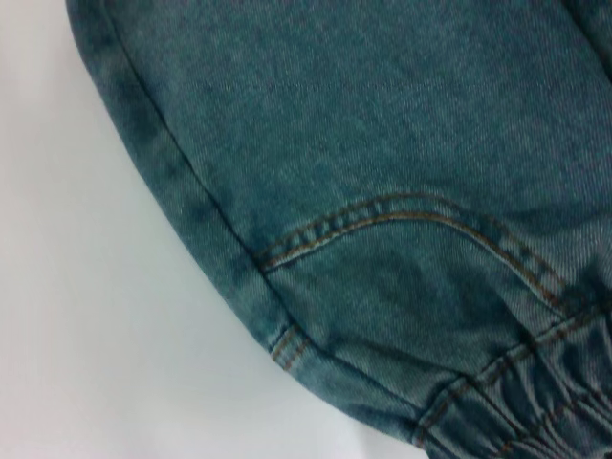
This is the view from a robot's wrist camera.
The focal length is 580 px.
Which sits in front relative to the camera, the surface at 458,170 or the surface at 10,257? the surface at 458,170
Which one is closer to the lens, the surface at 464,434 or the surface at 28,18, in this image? the surface at 464,434
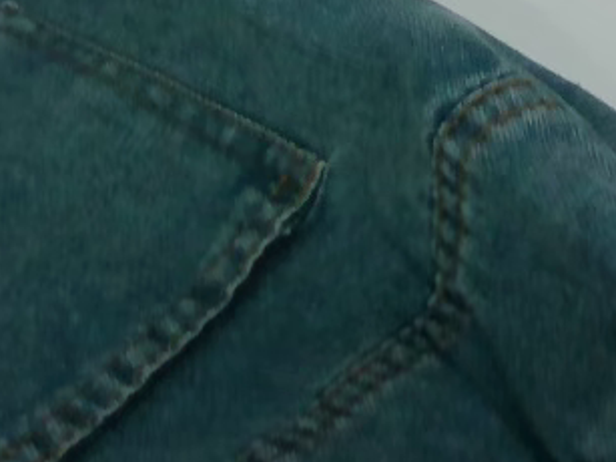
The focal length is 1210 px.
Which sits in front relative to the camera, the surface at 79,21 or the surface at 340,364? the surface at 340,364
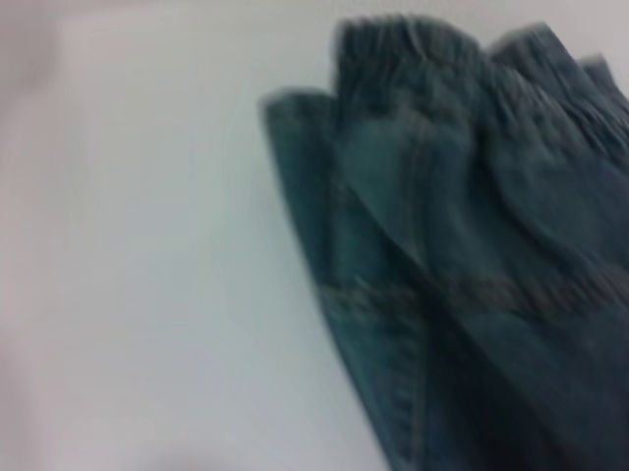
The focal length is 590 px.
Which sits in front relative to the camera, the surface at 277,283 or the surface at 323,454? the surface at 323,454
